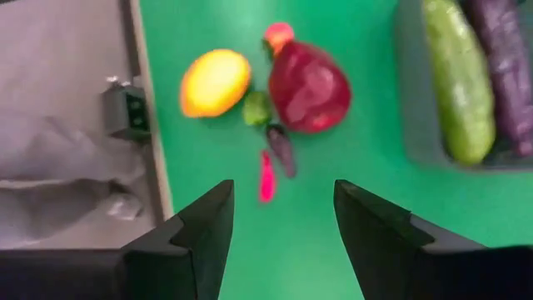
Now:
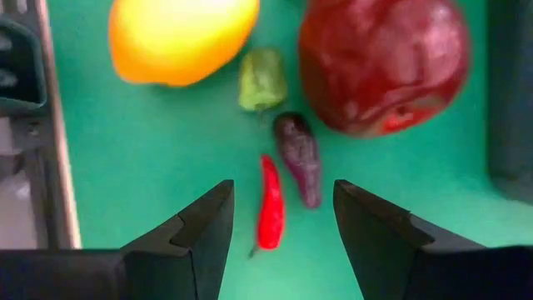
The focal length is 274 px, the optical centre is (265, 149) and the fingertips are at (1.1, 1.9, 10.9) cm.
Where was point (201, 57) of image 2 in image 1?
[223, 101]
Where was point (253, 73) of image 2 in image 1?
[250, 105]
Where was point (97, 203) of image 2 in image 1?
[179, 183]
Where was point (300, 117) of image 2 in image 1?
[276, 126]
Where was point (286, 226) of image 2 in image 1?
[276, 188]
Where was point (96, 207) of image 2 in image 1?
[178, 185]
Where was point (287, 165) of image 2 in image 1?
[272, 152]
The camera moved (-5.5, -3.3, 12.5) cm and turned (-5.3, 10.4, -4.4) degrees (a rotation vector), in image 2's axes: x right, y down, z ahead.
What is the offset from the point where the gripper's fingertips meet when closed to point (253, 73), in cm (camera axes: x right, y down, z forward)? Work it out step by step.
Same point in image 1: (250, 105)
Lens distortion: small
Corrected for the turn = (250, 105) rotated by (5.3, -10.4, 4.4) degrees = (203, 74)
Disparity in x = 203 - 253 = -50 px
Pixels from centre = 203 - 265 = -62 px
Depth = (focal length * move right - pixels from centre * move ahead) / disparity = (274 * (-5.5) - (-62) * 12.5) / (-50) = (-1507 - (-775)) / (-50) = -732 / (-50) = 14.6 cm
Right of the camera = (x - centre x) * depth / focal length = (253 - 265) * 14.6 / 274 = -0.6 cm
Down from the camera = (y - centre y) * depth / focal length = (73 - 149) * 14.6 / 274 = -4.0 cm
Offset = (right, down, depth) - fingertips = (-0.6, -4.0, 14.6) - (1.1, 1.9, 10.9) = (-1.7, -5.9, 3.7) cm
Between the fingers? no
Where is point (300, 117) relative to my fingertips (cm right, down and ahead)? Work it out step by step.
Same point in image 1: (276, 126)
Lens distortion: small
Corrected for the turn = (276, 126) rotated by (5.3, -10.4, 4.4) degrees = (229, 99)
Disparity in x = 229 - 300 = -71 px
Pixels from centre = 229 - 265 = -36 px
Depth = (focal length * move right - pixels from centre * move ahead) / disparity = (274 * (-5.5) - (-36) * 12.5) / (-71) = (-1507 - (-450)) / (-71) = -1057 / (-71) = 14.9 cm
Right of the camera = (x - centre x) * depth / focal length = (300 - 265) * 14.9 / 274 = 1.9 cm
Down from the camera = (y - centre y) * depth / focal length = (117 - 149) * 14.9 / 274 = -1.7 cm
Offset = (right, down, depth) - fingertips = (1.9, -1.7, 14.9) - (1.1, 1.9, 10.9) = (0.8, -3.6, 4.0) cm
Between the fingers? no
